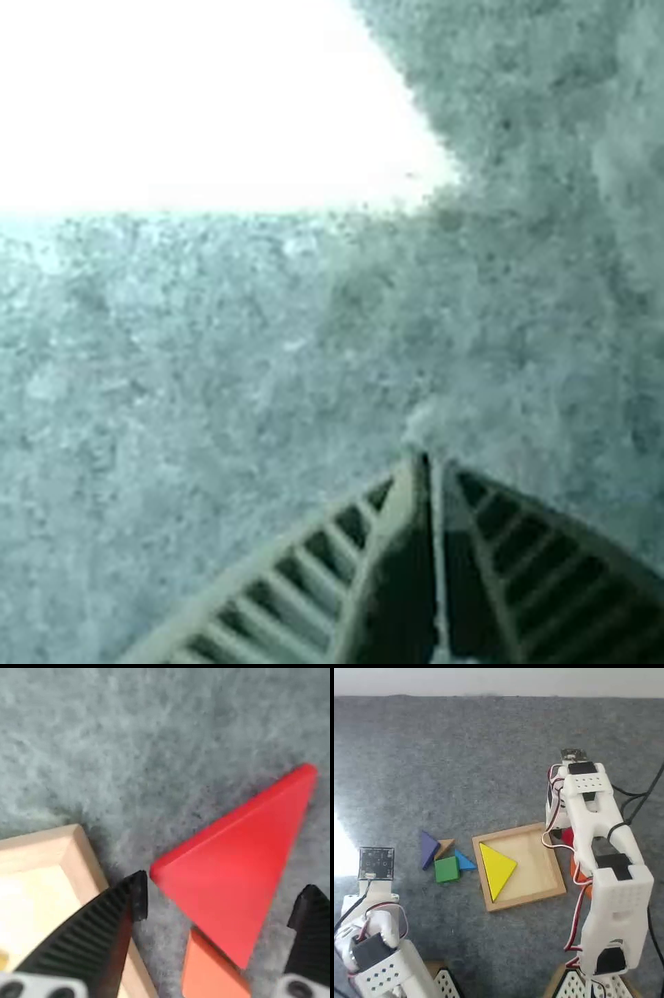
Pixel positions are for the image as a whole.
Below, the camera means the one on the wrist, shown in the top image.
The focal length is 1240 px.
[INFO] depth of the spot at (640,207): 5.7 in
[INFO] depth at the spot at (448,385): 6.0 in
[INFO] the spot at (72,500) distance from viewpoint: 6.9 in
[INFO] depth to the spot at (292,484): 6.3 in
[INFO] depth to the spot at (313,294): 6.4 in
